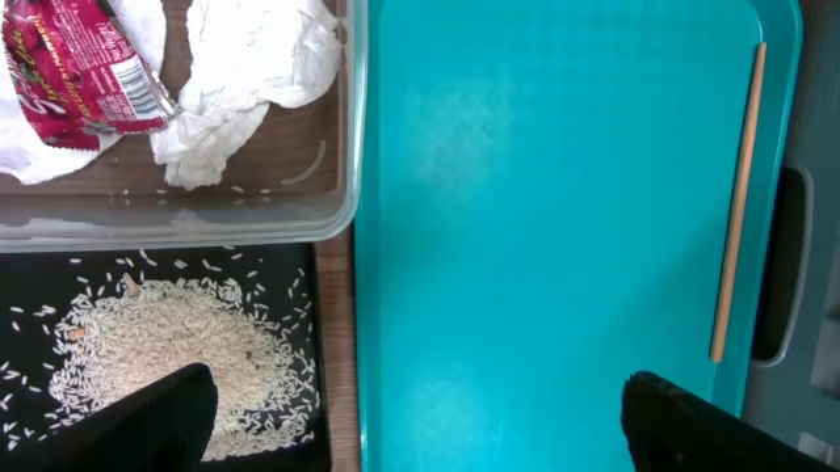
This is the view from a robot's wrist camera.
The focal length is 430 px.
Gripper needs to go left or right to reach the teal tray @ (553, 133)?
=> right
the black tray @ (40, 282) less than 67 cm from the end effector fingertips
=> yep
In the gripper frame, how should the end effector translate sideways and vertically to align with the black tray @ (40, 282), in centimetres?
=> left by 23.6 cm, then down by 6.8 cm
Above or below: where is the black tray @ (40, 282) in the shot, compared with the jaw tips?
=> above
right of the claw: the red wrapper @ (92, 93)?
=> nope
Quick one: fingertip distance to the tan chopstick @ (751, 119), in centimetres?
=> about 34.1 cm
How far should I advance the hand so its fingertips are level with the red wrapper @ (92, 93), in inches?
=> about 6.4 in
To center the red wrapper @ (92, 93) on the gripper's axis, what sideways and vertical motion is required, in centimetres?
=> left by 17.4 cm, then up by 4.2 cm
